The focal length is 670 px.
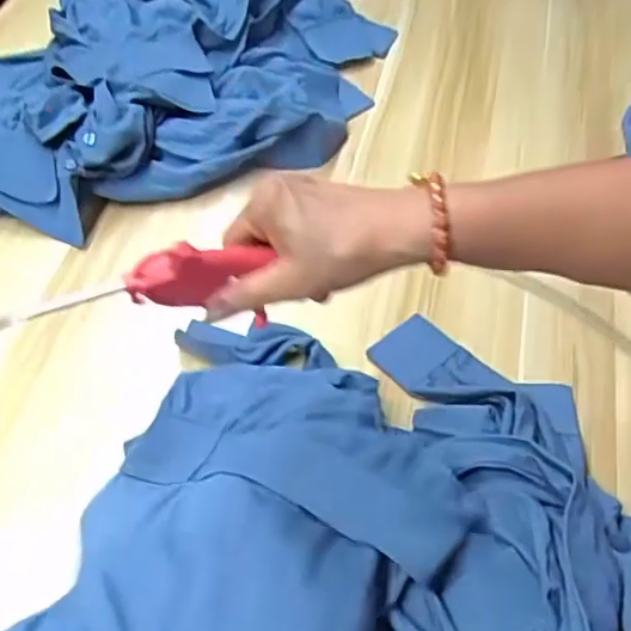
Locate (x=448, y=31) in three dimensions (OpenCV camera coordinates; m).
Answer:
(0.203, -0.434, 1.119)

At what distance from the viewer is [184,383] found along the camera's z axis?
1.891ft

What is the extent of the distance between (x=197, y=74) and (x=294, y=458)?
0.538m

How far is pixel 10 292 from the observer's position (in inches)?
26.07

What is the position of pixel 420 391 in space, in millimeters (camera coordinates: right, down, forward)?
(97, 72, 629)

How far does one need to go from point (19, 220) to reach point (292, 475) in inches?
17.66

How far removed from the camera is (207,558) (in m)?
0.429

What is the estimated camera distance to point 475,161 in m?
1.190

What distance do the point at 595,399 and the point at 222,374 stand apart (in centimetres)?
34.2

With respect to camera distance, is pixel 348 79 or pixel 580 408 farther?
pixel 348 79

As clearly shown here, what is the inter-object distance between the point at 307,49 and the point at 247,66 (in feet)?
0.318

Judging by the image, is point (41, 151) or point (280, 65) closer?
point (41, 151)

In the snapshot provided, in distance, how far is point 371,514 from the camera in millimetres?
484

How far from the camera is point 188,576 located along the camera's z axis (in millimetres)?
418

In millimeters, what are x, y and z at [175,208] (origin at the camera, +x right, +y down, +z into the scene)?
(-160, -119, 766)

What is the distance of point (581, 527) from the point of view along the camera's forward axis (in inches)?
19.52

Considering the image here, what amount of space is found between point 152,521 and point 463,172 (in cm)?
90.9

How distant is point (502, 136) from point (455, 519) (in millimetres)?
881

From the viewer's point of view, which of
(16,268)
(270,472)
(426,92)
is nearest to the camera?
(270,472)

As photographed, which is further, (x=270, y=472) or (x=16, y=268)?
(x=16, y=268)

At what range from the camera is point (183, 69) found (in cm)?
82.8

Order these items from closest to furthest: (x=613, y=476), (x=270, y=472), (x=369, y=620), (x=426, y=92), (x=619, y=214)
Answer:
1. (x=619, y=214)
2. (x=369, y=620)
3. (x=270, y=472)
4. (x=613, y=476)
5. (x=426, y=92)

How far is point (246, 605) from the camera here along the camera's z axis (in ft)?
1.368
